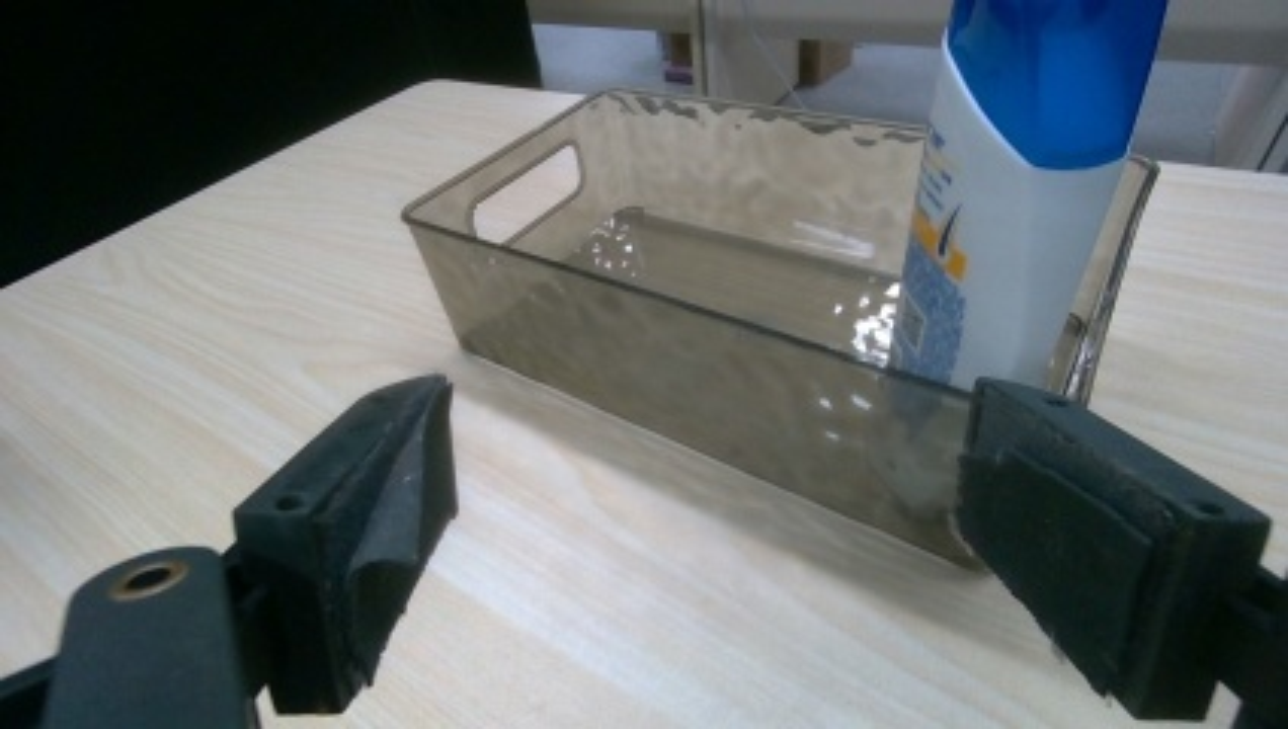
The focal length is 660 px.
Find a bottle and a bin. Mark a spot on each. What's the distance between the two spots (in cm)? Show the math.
Bottle: pixel (1010, 214), depth: about 14.5 cm
Bin: pixel (639, 326), depth: about 23.1 cm
Gap across the image: about 8.5 cm
Depth gap = 23.1 - 14.5 = 8.6 cm
Distance = sqrt(gap across the image^2 + depth gap^2) = sqrt(8.5^2 + 8.6^2) = 12.1 cm
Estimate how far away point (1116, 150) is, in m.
0.133
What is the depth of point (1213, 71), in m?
1.951
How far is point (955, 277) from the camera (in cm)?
16.8
